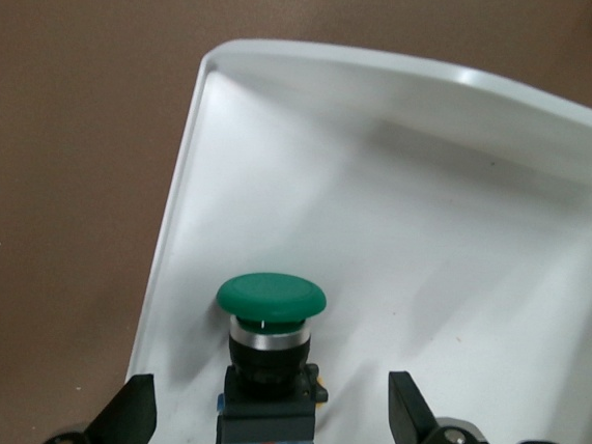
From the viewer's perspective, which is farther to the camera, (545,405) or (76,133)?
(76,133)

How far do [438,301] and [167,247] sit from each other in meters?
0.114

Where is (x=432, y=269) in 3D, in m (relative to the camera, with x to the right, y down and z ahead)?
(0.058, 0.020, 0.170)

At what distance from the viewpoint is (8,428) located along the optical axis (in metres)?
0.234

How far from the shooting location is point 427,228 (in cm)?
16.7

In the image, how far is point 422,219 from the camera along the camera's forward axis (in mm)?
166

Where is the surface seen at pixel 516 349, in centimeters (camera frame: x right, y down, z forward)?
(10.3, 5.9, 18.4)

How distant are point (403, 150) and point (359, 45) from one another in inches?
4.23

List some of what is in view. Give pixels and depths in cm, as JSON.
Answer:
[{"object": "green-capped button", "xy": [271, 369], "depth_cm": 13.3}, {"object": "white tray floor", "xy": [461, 243], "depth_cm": 17.2}]

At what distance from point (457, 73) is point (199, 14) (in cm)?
16.9

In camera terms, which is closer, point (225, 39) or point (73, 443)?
point (73, 443)

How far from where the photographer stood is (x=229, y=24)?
0.742ft

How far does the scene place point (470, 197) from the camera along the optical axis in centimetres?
17.1

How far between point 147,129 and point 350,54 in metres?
0.151

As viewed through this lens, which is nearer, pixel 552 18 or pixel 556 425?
pixel 556 425

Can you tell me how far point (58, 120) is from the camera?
21.9 centimetres

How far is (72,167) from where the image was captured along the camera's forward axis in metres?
0.223

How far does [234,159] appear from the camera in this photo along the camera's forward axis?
5.78 inches
